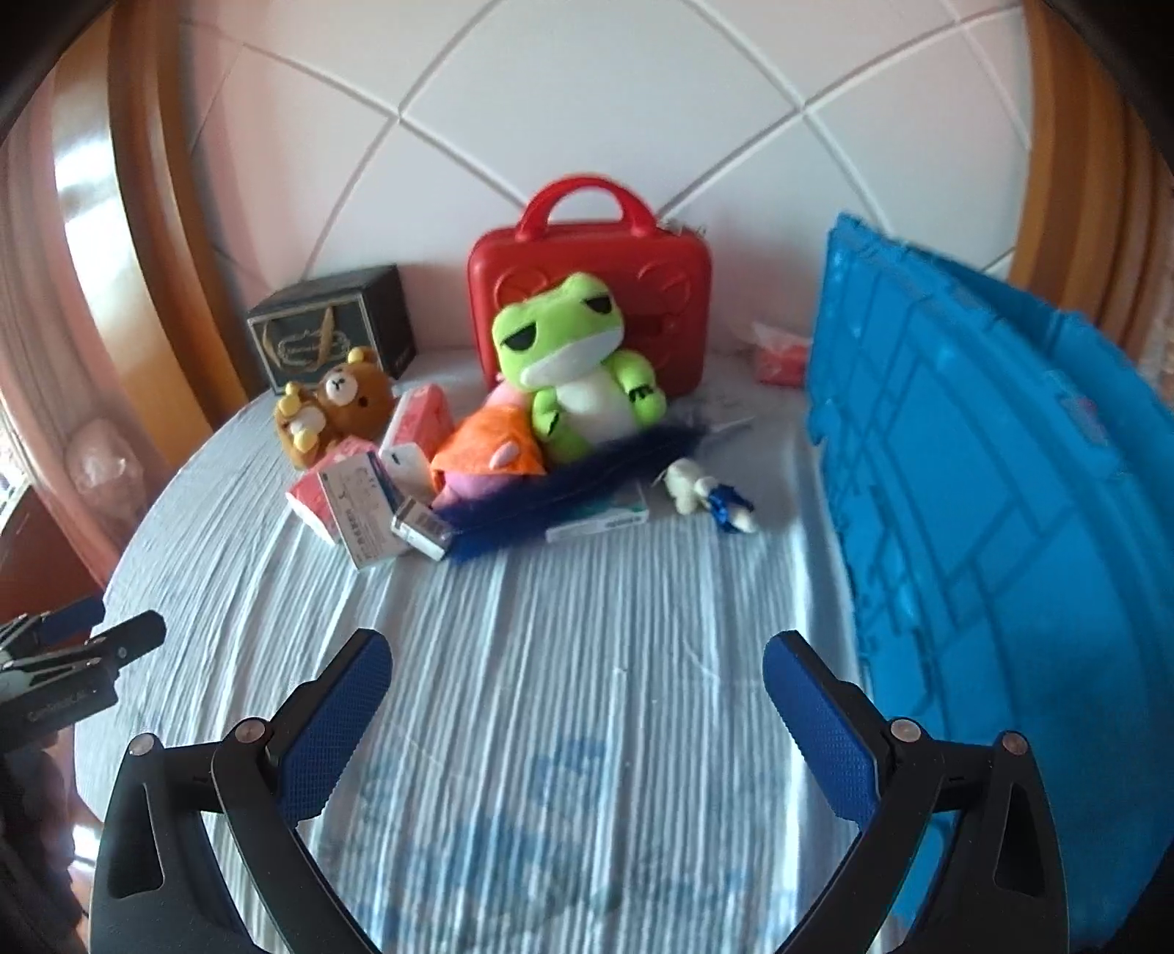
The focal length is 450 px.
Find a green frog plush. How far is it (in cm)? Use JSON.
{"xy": [556, 343], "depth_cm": 40.2}
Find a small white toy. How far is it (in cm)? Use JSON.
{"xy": [690, 488], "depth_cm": 43.5}
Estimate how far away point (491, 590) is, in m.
0.402
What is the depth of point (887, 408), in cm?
25.0
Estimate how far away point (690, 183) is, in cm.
51.1
